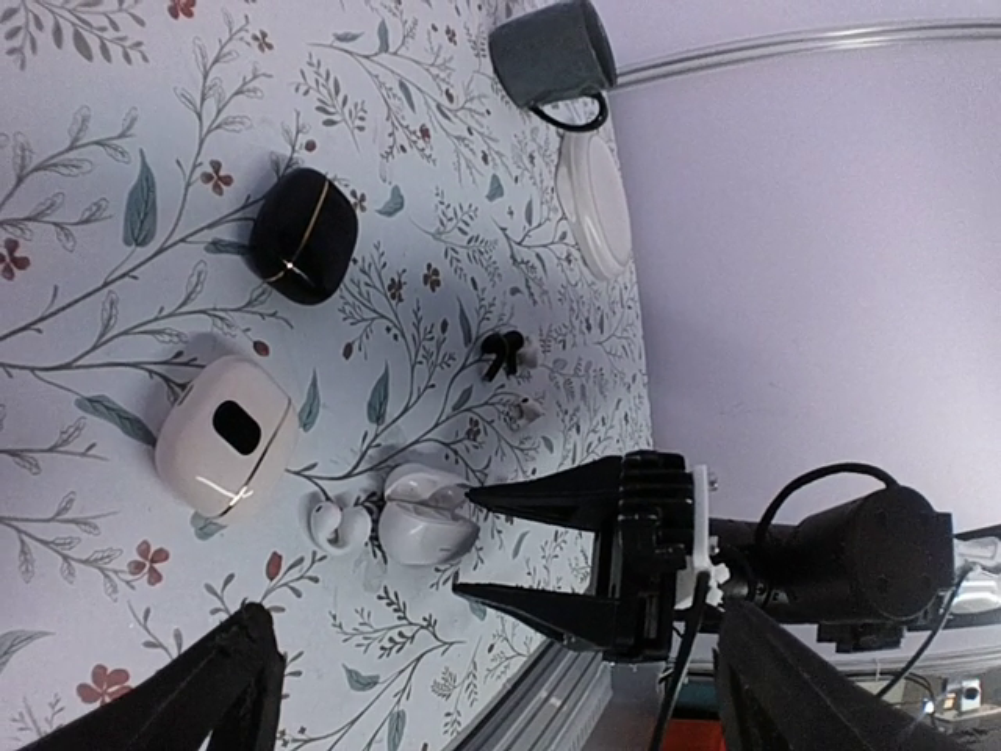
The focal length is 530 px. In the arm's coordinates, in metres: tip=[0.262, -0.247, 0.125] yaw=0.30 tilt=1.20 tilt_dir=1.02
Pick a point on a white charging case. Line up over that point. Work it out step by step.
White charging case: at (230, 431)
Going straight down, the gripper lands at: (176, 561)
Gap right in the image ≈ 0.005 m
Gap up in the image ≈ 0.044 m
Image right, in the arm's axes = (cos(yaw), sin(yaw)) = (cos(0.30), sin(0.30)) = (0.955, 0.296)
Image up, in the arm's axes = (-sin(yaw), cos(yaw)) = (-0.296, 0.955)
Move = gap right * image right + gap up * image up = 0.005 * (0.955, 0.296) + 0.044 * (-0.296, 0.955) = (-0.008, 0.043) m
New position = tip + move = (0.262, -0.247) + (-0.008, 0.043) = (0.254, -0.204) m
Length of the move = sqrt((-0.008)^2 + 0.043^2) = 0.044 m
Lined up before the move (within 0.02 m)? 0.044 >= 0.02, so no
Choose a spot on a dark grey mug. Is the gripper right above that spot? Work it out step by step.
Dark grey mug: at (551, 55)
Going straight down, the gripper lands at: (176, 561)
Gap right in the image ≈ 0.207 m
Gap up in the image ≈ 0.358 m
Image right, in the arm's axes = (cos(yaw), sin(yaw)) = (cos(0.30), sin(0.30)) = (0.955, 0.296)
Image up, in the arm's axes = (-sin(yaw), cos(yaw)) = (-0.296, 0.955)
Move = gap right * image right + gap up * image up = 0.207 * (0.955, 0.296) + 0.358 * (-0.296, 0.955) = (0.092, 0.403) m
New position = tip + move = (0.262, -0.247) + (0.092, 0.403) = (0.354, 0.156) m
Length of the move = sqrt(0.092^2 + 0.403^2) = 0.413 m
Lined up (within 0.02 m)? 0.413 >= 0.02, so no
